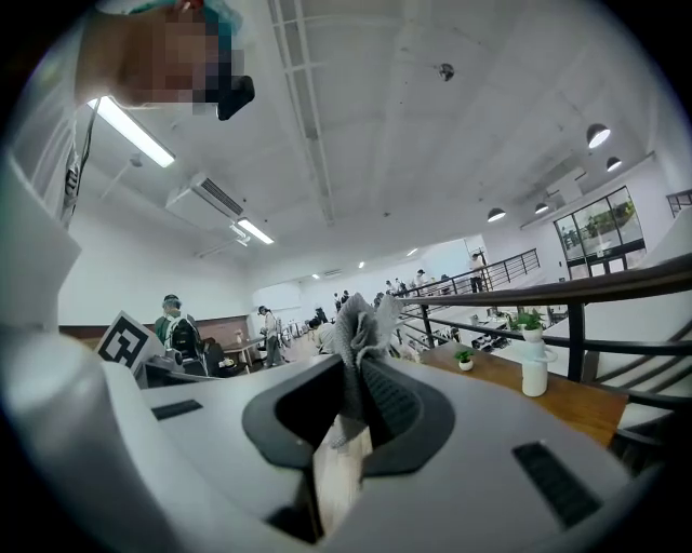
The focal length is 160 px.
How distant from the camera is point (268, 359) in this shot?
11.266ft

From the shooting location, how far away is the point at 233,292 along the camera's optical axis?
369.4cm

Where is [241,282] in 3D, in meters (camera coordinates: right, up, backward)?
(-3.095, -0.264, -4.147)

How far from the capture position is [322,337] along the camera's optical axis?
117.43 inches

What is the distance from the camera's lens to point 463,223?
4.062 metres

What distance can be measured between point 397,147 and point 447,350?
3178 mm

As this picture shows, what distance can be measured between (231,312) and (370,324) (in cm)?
452.3

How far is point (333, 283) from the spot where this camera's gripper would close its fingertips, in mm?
5153

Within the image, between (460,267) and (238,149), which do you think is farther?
(460,267)

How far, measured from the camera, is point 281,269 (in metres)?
4.338

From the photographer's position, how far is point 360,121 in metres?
1.865

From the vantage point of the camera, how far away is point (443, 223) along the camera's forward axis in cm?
410.0

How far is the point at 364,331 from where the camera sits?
0.337 feet

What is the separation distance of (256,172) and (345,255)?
108.12 inches

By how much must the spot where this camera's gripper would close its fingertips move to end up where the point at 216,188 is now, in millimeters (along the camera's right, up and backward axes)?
(-1701, 1140, -1497)

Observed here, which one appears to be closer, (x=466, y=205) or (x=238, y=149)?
(x=238, y=149)

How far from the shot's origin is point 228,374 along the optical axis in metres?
2.150

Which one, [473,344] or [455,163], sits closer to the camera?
[455,163]

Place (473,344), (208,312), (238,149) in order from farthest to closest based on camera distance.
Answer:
(473,344) → (208,312) → (238,149)

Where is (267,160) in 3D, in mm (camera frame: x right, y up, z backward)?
(-1257, 1720, -2035)

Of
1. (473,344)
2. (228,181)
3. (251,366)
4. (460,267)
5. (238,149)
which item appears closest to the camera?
(238,149)

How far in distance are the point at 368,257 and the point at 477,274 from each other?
380.2 cm

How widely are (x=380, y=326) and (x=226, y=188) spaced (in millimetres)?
3316

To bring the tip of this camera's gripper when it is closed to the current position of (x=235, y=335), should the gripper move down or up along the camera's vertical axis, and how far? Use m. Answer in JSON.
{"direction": "down", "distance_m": 1.425}

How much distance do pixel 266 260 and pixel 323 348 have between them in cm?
297.8

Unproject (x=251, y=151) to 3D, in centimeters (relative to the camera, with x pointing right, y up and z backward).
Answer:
(-141.1, 173.8, -179.7)

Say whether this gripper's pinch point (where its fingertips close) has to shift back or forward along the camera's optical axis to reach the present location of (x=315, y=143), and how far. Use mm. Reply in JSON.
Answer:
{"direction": "forward", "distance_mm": 1864}
